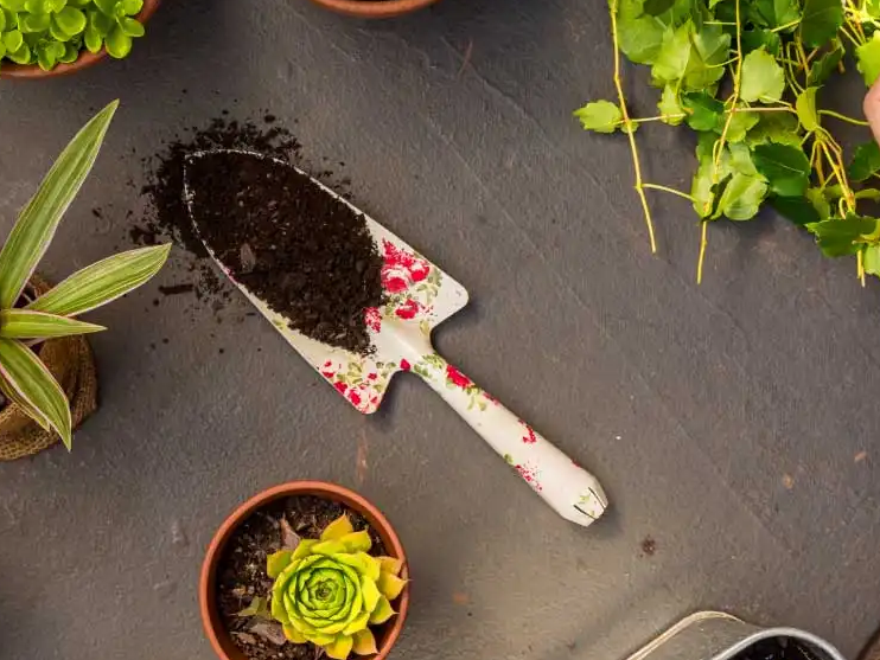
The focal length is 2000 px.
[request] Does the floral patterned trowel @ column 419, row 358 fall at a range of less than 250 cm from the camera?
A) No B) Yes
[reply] B
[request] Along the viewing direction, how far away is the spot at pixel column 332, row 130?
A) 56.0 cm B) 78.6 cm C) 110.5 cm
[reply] C
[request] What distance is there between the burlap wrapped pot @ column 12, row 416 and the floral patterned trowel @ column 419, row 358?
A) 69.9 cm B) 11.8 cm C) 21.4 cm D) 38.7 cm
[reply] C
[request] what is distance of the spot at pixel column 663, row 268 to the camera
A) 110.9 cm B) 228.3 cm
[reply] A
